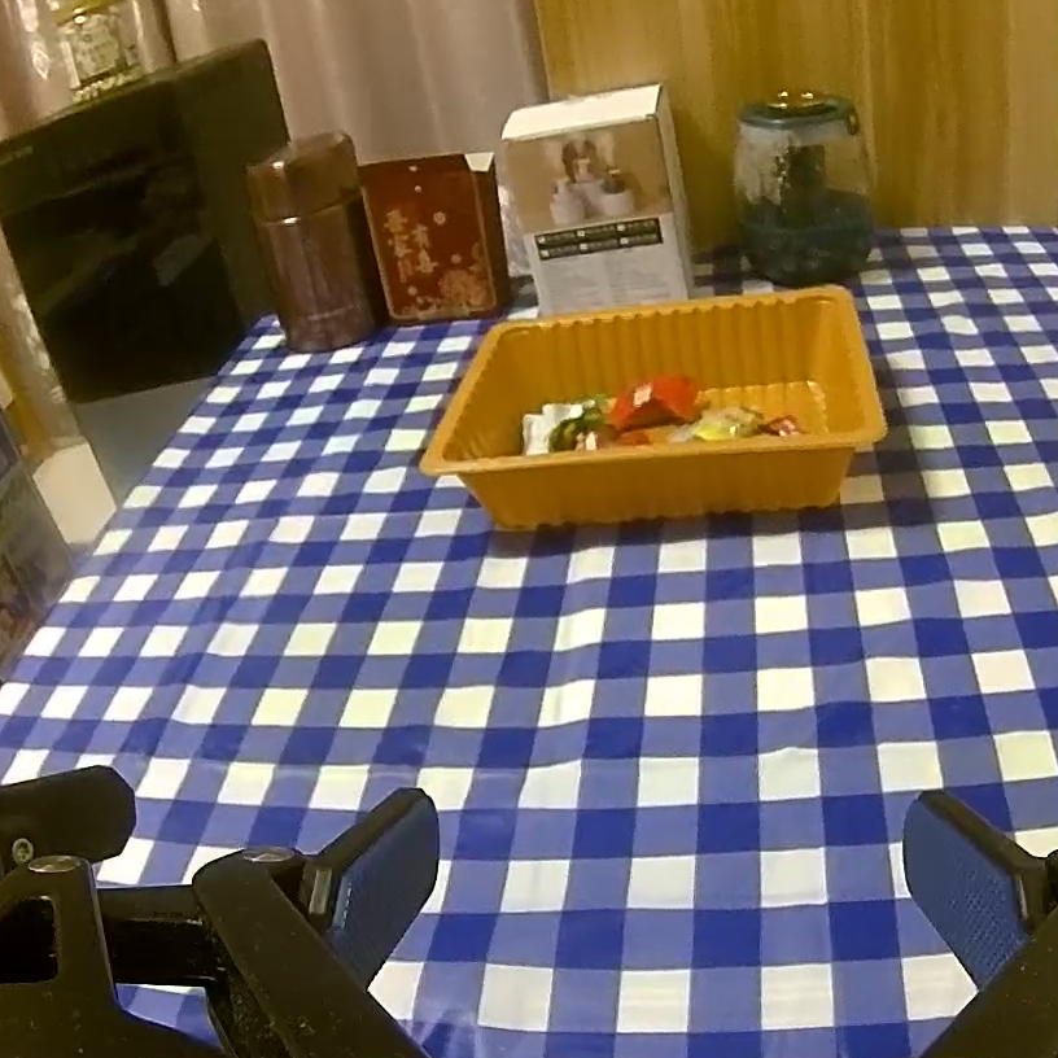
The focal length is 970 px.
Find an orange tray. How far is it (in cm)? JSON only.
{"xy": [844, 346], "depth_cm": 62.1}
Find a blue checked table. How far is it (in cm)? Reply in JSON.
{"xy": [740, 651], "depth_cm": 50.0}
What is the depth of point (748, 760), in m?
0.44
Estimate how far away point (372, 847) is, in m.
0.11
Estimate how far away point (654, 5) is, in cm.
78.8
